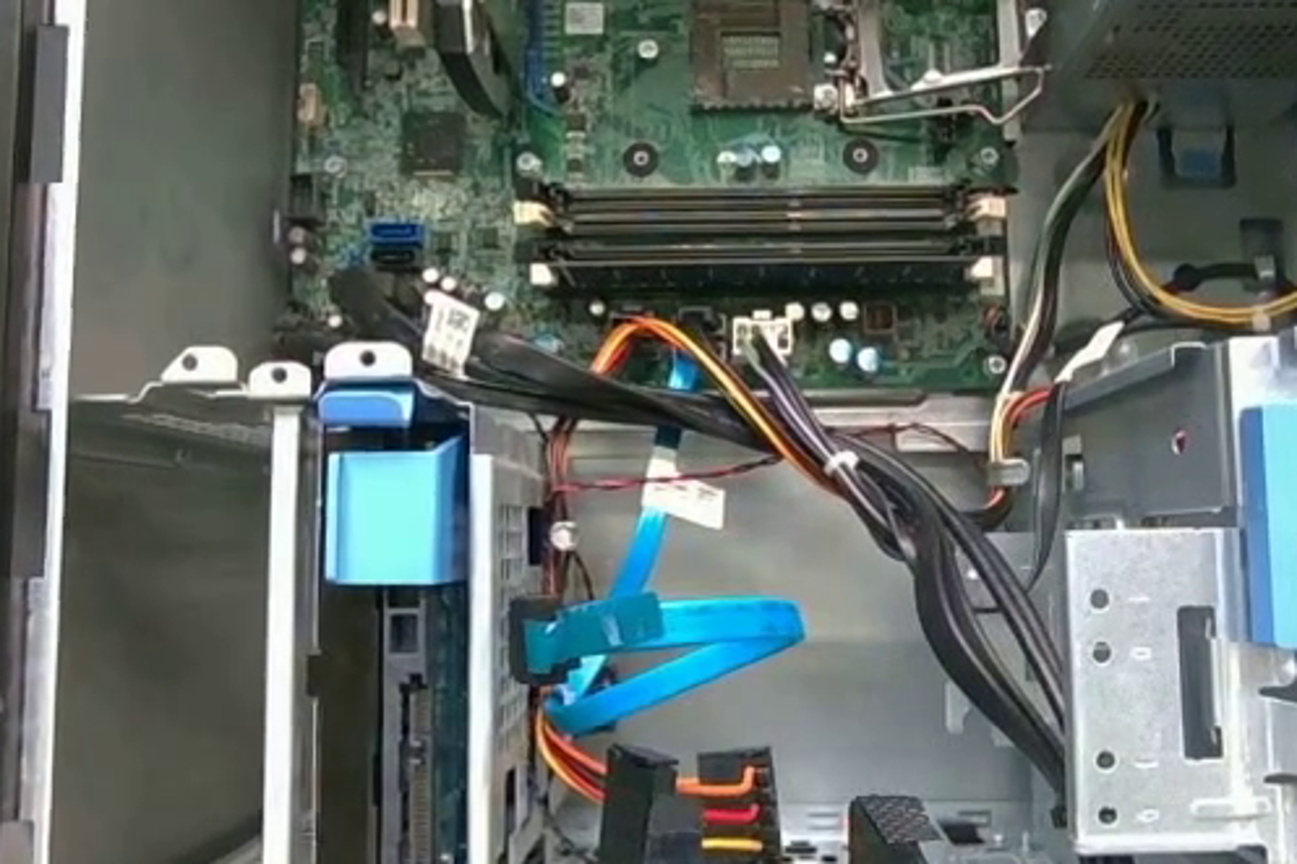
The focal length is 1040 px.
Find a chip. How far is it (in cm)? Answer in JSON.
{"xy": [434, 134], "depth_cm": 35.4}
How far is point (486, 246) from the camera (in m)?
0.35
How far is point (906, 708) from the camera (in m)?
0.35
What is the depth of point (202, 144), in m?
0.29
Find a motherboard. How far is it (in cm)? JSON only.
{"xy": [630, 66], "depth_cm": 35.8}
